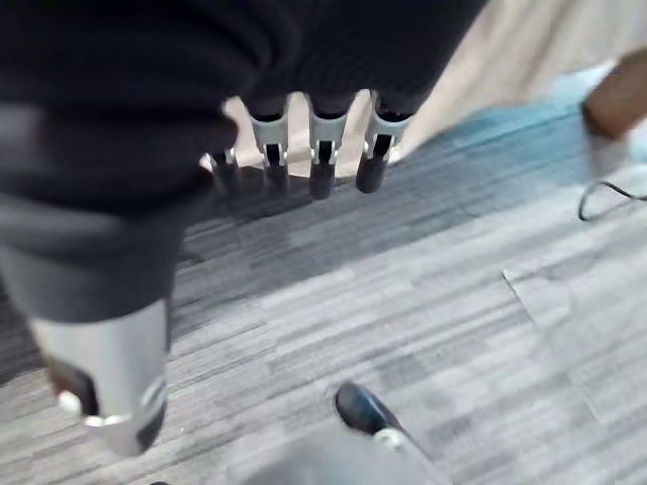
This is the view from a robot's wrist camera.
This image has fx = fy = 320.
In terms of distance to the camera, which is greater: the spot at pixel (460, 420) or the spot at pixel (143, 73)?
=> the spot at pixel (460, 420)
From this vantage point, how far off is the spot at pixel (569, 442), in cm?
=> around 56.2 centimetres
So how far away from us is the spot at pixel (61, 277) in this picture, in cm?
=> around 6.3 centimetres
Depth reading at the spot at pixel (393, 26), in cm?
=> around 7.2 centimetres
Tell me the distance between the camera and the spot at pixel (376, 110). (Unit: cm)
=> around 12.8 centimetres
